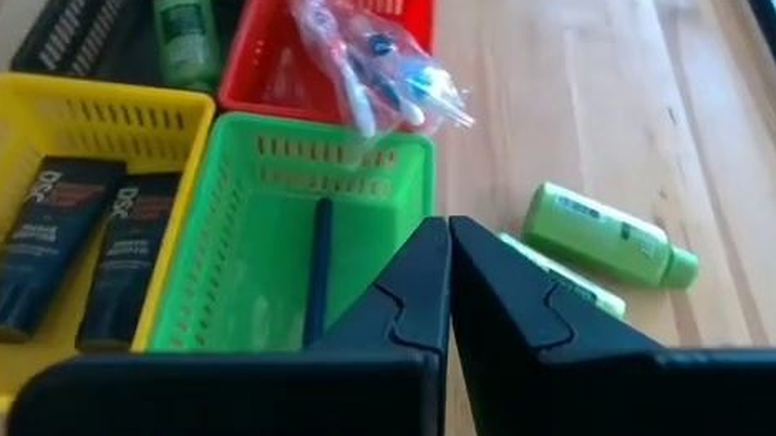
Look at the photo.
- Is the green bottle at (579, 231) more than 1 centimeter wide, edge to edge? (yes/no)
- Yes.
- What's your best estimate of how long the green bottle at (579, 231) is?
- Around 9.8 centimeters.
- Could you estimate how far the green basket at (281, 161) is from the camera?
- Around 29.9 centimeters.
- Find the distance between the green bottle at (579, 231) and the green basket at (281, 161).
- Around 17.3 centimeters.
